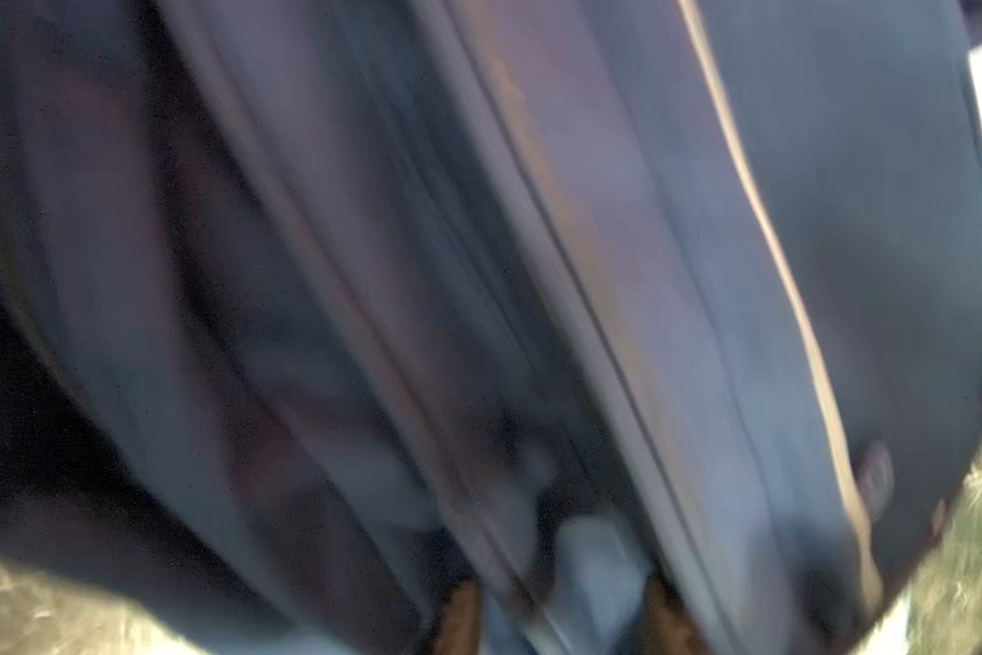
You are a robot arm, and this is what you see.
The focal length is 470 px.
1. Estimate the distance between the fingertips and the bag at (x=716, y=198).
(A) 13.2cm
(B) 8.3cm
B
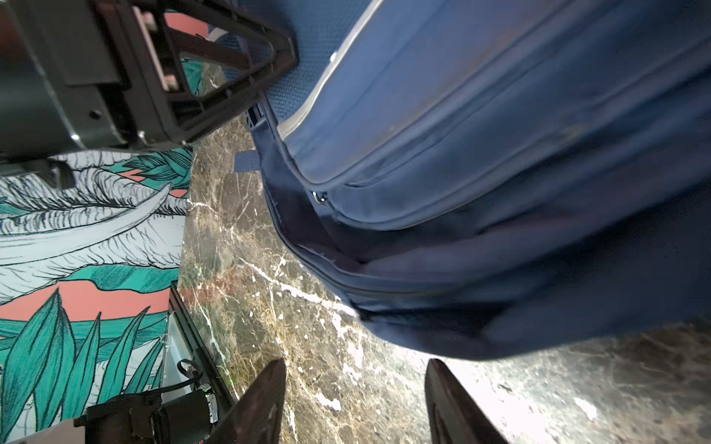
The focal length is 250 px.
2. Estimate the distance between the fingertips and the bag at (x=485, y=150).
(A) 5.6cm
(B) 9.8cm
(C) 17.2cm
B
